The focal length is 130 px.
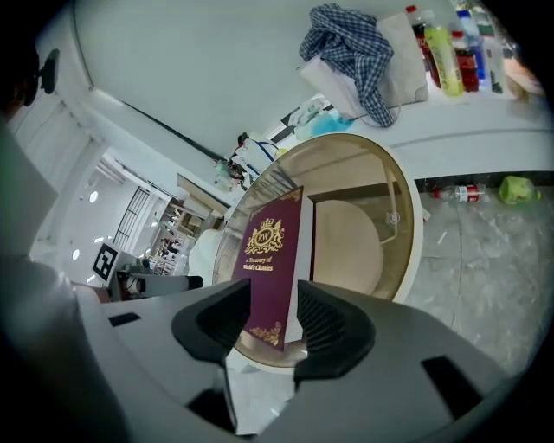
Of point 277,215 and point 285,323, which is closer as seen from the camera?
point 285,323

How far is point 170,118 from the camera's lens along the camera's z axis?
2.700 feet

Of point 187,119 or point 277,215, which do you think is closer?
point 277,215

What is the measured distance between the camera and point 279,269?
16.5cm

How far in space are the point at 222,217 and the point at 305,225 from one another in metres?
2.36

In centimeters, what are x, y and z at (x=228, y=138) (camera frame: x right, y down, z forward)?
(-38.2, -63.3, 91.6)

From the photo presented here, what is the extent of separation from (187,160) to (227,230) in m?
1.10

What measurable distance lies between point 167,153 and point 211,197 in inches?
30.53

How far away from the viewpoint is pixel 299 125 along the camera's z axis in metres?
0.49

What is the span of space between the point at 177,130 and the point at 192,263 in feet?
4.18

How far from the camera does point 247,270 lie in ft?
0.70

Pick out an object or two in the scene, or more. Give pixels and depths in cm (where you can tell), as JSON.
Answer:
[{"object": "white table", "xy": [503, 117]}, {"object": "book", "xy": [272, 252], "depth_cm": 19.0}, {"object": "checked cloth", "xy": [351, 43]}]

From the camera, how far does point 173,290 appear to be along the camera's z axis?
0.16m

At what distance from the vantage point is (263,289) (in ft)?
0.55

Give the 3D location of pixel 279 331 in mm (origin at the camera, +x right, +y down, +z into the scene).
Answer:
(3, 127, 120)

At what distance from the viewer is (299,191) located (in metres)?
0.21

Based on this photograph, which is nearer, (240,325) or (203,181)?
(240,325)

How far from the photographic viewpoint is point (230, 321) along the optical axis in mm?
69
